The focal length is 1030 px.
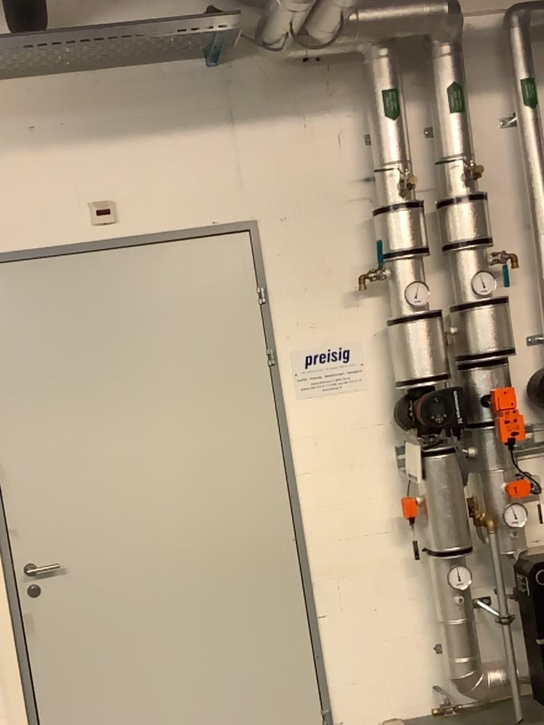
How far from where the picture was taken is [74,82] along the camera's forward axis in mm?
4089

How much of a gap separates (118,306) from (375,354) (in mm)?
1063

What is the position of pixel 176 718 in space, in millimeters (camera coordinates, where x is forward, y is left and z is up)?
(4043, 383, -1430)

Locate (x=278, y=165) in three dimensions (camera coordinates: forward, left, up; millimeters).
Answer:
(4225, -24, 788)

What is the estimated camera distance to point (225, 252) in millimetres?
4168

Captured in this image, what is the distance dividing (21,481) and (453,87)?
2363mm

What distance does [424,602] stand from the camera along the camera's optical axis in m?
4.27

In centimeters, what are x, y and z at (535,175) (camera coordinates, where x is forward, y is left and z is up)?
(440, -109, 77)

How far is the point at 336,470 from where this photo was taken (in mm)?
4206

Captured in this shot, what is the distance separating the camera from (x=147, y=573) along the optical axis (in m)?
4.05

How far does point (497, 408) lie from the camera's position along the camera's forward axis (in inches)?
160

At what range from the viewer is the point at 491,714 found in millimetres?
4243

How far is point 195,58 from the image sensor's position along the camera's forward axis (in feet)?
12.8

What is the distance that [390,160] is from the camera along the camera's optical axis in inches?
167

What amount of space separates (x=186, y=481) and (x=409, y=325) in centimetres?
107
